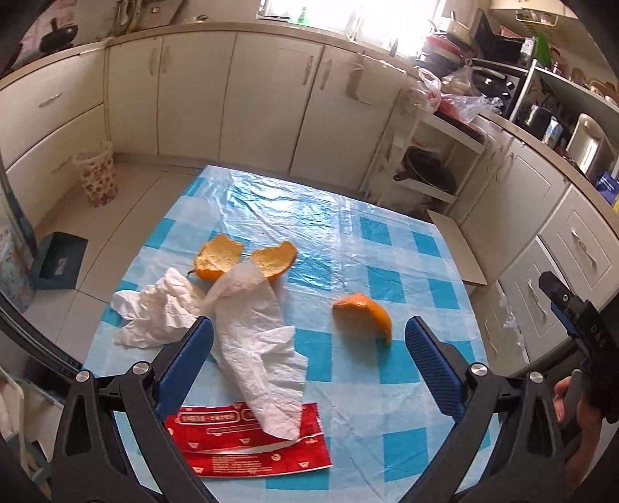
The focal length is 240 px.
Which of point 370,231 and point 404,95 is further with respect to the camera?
point 404,95

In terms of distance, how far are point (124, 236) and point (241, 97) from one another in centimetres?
76.5

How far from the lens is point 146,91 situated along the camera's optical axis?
76.5 cm

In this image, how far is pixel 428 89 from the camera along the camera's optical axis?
696 mm

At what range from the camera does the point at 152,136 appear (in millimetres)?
950

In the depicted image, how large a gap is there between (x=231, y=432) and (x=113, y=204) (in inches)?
44.87

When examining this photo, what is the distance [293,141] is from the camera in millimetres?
1017

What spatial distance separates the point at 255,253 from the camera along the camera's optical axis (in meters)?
0.29

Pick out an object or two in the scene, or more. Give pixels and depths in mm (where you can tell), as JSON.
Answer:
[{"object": "floral bin", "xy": [99, 178]}, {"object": "red wrapper", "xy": [248, 441], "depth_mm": 149}, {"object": "table", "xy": [387, 240], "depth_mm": 392}]

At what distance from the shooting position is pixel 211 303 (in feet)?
0.71

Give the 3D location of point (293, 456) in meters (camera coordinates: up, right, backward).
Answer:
(-0.176, -0.012, -0.148)

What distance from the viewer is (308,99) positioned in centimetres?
87.0

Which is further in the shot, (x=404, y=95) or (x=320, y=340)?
(x=404, y=95)

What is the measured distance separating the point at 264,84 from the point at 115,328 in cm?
102.1

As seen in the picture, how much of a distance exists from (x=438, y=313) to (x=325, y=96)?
0.94 meters

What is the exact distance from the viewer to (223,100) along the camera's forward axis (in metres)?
0.86

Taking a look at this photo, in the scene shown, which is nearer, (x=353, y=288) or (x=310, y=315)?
(x=310, y=315)

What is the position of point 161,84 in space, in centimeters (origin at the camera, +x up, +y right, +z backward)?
(79.1, -69.5, -75.7)
